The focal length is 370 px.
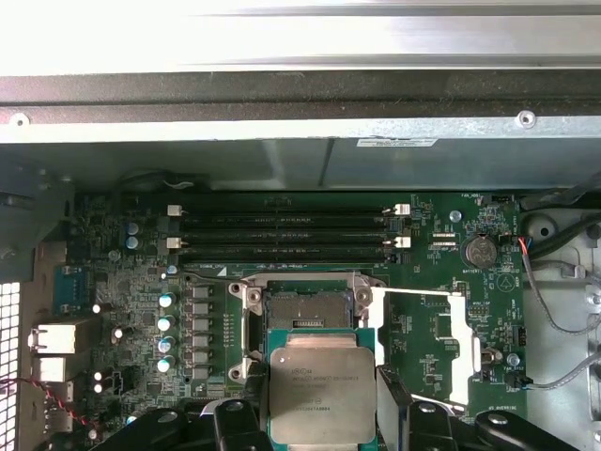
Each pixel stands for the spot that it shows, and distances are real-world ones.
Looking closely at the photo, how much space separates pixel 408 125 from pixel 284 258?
158 mm

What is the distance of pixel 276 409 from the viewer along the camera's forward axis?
0.145m

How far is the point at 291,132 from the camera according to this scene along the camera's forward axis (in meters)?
0.100

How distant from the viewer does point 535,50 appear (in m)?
0.269

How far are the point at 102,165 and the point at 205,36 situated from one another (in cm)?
14.4

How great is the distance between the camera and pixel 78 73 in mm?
101

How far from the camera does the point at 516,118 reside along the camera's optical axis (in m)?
0.099

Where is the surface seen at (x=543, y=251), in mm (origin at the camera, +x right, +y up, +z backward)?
(169, -15, -257)

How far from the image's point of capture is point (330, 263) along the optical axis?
0.244m

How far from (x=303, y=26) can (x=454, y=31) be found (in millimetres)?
110

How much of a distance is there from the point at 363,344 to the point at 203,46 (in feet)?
0.777

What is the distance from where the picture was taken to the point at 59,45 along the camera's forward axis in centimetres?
27.1

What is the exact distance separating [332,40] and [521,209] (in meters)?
0.181

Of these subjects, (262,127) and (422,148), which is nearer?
(262,127)

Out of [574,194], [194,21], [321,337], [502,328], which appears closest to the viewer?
[321,337]

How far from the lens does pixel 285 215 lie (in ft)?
0.810

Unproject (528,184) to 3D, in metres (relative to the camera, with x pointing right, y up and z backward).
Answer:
(0.140, 0.028, -0.227)

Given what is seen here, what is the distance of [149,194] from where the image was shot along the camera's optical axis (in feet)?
0.821

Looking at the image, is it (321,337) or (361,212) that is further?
(361,212)

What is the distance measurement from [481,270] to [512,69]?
0.573ft

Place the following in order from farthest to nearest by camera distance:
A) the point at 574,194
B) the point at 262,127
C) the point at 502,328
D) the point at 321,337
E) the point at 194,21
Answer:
the point at 194,21 > the point at 502,328 > the point at 574,194 > the point at 321,337 > the point at 262,127

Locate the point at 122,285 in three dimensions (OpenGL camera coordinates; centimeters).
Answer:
(-11.9, -3.7, -24.5)

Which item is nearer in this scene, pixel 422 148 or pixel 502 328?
pixel 422 148
